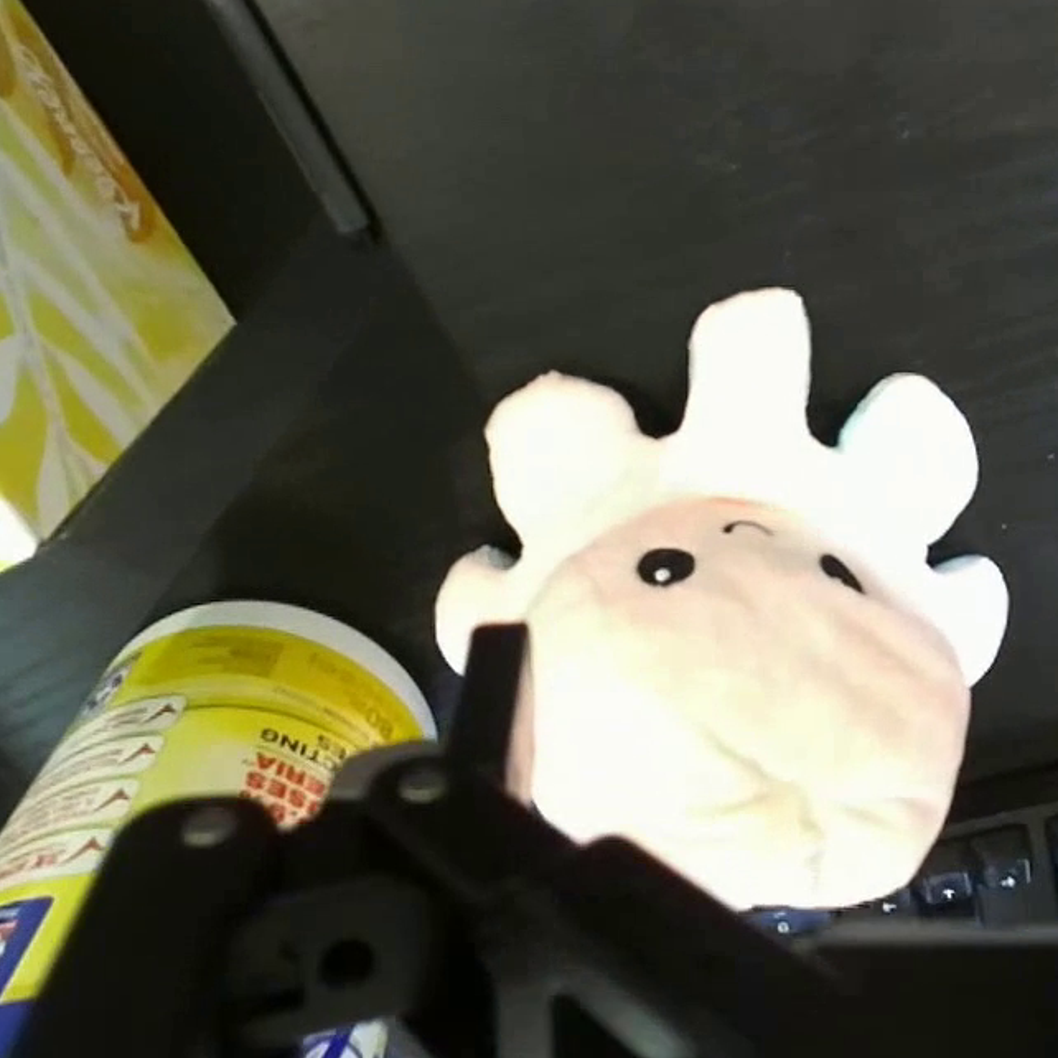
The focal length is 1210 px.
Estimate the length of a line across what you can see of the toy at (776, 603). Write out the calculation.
True size ≈ 14.1 cm
Endpoints: (505, 519), (987, 670)
Apparent size = √((987 - 505)² + (670 - 519)²) = 505 px
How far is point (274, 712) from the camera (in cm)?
31.5
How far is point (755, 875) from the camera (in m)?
0.263
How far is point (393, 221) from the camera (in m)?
0.312
